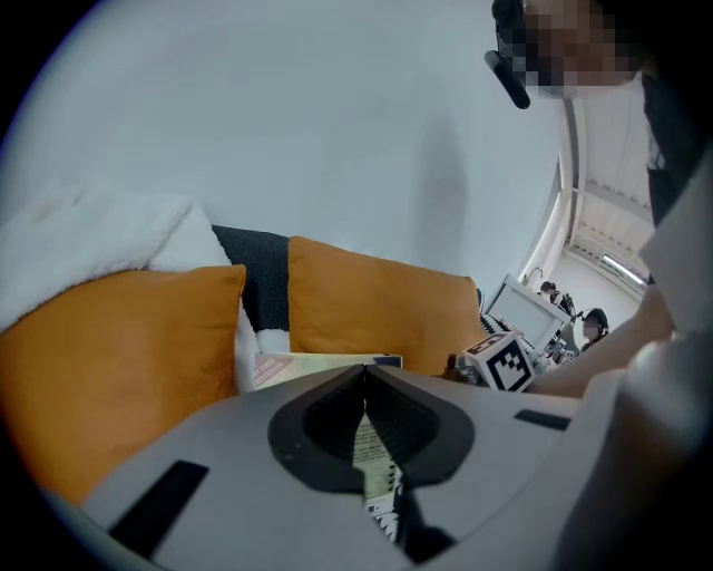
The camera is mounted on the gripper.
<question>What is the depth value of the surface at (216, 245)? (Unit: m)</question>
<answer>0.189</answer>
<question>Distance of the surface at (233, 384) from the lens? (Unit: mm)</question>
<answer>159</answer>
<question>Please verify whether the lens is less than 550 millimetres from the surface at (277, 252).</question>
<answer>Yes</answer>
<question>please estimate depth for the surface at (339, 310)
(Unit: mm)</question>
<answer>223</answer>
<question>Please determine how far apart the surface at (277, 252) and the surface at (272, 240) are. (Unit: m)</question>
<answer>0.028</answer>
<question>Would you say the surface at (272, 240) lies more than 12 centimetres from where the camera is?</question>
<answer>Yes</answer>
